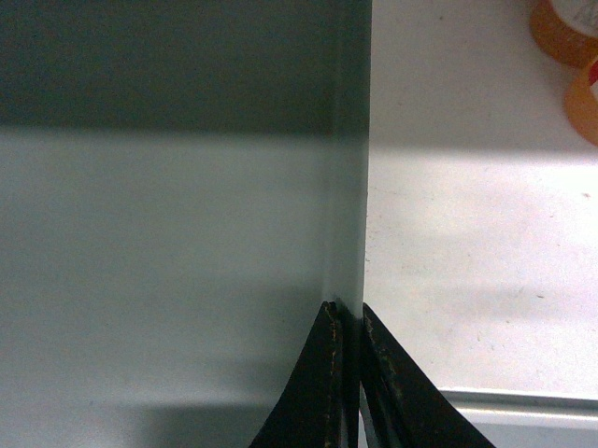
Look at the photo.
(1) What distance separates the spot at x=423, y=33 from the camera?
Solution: Looks like 252 millimeters.
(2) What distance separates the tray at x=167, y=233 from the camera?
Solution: Looks like 117 millimeters.
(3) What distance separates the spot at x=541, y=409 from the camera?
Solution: Looks like 177 millimeters.
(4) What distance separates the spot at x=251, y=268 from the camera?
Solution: Looks like 112 millimeters.
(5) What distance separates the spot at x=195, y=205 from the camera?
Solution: Looks like 120 millimeters.
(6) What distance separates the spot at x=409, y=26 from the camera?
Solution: Looks like 254 millimeters.
